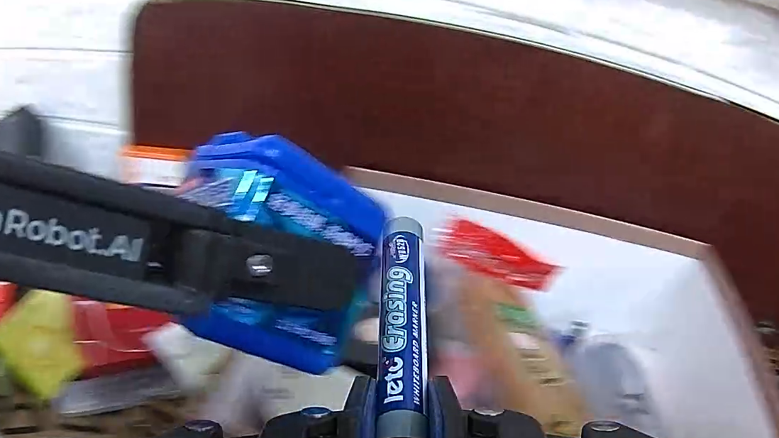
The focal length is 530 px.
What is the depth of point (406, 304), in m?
0.14
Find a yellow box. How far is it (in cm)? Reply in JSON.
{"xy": [35, 348], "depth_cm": 31.1}
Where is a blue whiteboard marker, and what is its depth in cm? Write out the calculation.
Pixel: (404, 327)
Edges: (377, 376), (428, 376)
Span in pixels = 428 - 377 = 51 px
True span ≈ 1.2 cm
Distance from the camera = focal length * true span / span in pixels = 530 * 1.2 / 51 = 12.5 cm
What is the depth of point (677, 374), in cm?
39.6
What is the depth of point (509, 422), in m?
0.09
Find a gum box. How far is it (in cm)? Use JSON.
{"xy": [291, 344], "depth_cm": 15.4}
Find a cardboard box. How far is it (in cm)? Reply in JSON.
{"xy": [738, 341], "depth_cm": 31.0}
